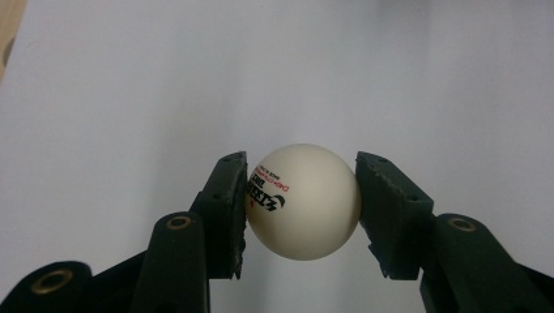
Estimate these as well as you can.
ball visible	true
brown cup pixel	not visible
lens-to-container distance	can't see any container
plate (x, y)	not in frame
